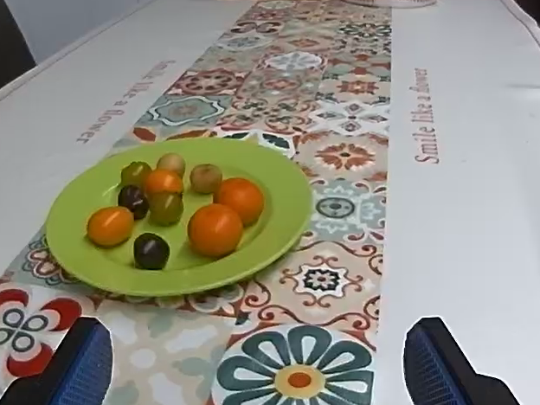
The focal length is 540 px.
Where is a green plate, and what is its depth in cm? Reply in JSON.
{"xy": [108, 269], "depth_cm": 37.0}
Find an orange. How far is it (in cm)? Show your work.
Position in the image: (214, 230)
Endpoints: (188, 230), (242, 230)
Span in pixels = 242 - 188 = 54 px
Real span ≈ 3.9 cm
Depth = focal length × real span / span in pixels = 540 × 3.9 / 54 = 39.0 cm
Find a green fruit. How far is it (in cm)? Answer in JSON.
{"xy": [165, 206], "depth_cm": 42.0}
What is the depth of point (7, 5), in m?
1.361
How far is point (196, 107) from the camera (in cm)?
63.9
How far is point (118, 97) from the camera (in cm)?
69.1
